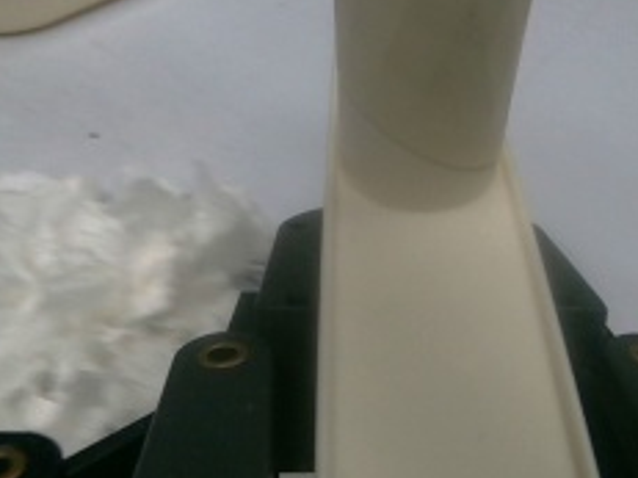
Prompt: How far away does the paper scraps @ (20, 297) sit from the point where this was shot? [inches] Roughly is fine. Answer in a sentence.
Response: From the lens, the paper scraps @ (20, 297) is about 7 in away.

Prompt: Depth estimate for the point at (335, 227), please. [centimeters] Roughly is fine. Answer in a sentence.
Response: Measured from the camera, the point at (335, 227) is 9 cm away.

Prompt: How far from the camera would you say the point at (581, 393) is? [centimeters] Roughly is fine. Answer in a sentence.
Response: The depth of the point at (581, 393) is 7 cm.

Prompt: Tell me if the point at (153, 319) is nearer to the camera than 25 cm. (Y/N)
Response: Y

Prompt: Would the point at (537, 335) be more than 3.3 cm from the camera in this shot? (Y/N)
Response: Y

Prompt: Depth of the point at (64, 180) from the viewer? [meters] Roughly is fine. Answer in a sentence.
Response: Along the camera's viewing axis, the point at (64, 180) is 0.20 m out.

